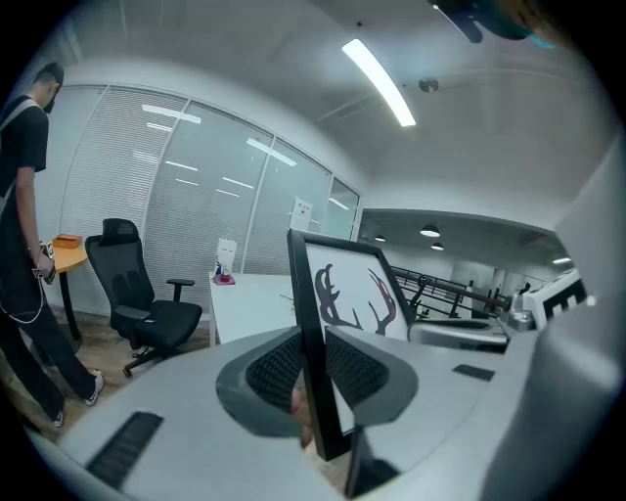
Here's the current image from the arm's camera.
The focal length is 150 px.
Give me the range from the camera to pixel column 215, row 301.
0.64 m
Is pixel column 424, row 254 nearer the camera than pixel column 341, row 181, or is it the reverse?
Pixel column 341, row 181
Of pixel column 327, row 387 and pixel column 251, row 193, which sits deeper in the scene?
Pixel column 251, row 193
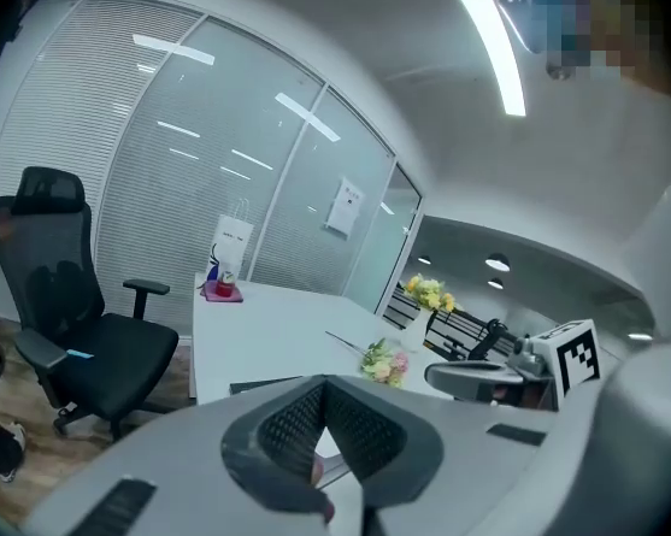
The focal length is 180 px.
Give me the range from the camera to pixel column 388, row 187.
2.07 m
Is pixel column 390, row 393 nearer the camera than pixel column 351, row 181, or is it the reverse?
Pixel column 390, row 393
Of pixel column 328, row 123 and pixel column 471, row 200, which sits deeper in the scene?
Pixel column 471, row 200
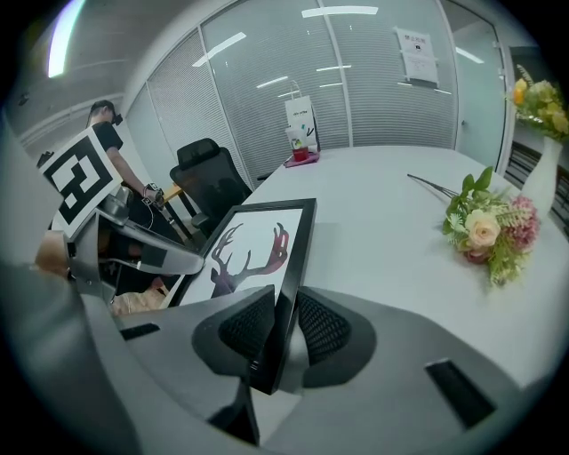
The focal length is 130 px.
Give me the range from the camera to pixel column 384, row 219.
0.18 m
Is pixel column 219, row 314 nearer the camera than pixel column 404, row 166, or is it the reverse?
Pixel column 219, row 314
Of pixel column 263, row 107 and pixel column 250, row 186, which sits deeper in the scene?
Pixel column 250, row 186
